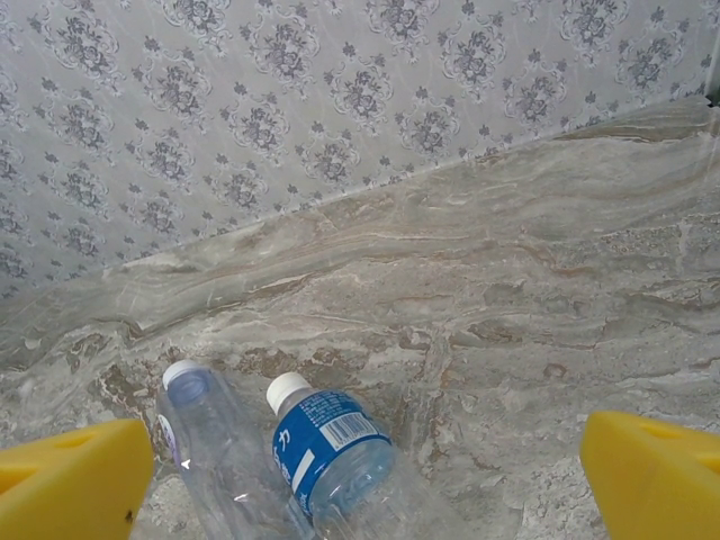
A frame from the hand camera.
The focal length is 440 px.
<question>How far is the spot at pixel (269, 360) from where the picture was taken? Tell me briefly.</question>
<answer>0.382 m from the camera.</answer>
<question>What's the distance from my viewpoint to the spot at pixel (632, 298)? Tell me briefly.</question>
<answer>The depth is 0.317 m.</answer>
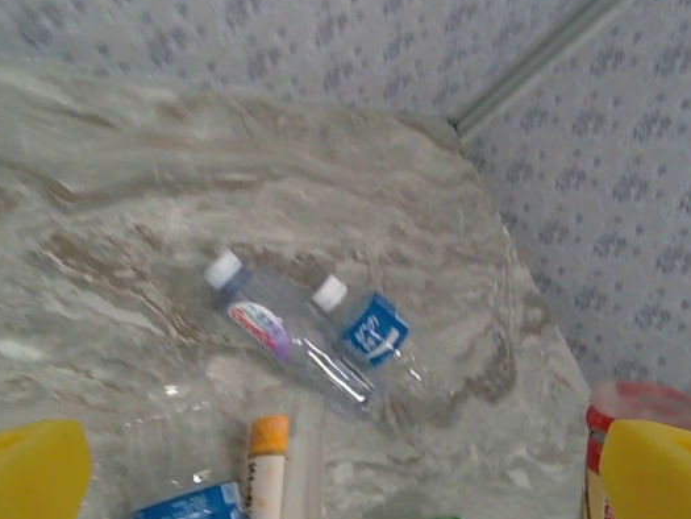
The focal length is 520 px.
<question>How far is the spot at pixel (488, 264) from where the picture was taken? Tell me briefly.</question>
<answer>0.731 m from the camera.</answer>
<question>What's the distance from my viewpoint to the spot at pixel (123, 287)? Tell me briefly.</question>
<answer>The depth is 0.410 m.</answer>
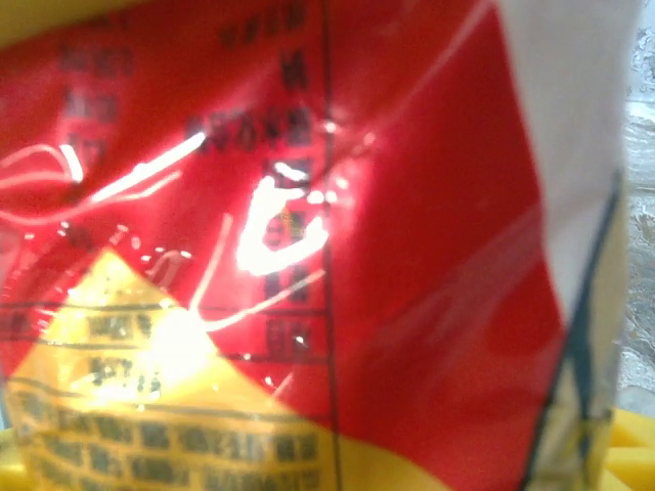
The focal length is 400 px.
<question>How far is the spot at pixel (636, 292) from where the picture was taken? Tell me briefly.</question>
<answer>0.305 m from the camera.</answer>
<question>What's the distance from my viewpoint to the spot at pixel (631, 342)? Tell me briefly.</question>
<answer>The depth is 0.283 m.</answer>
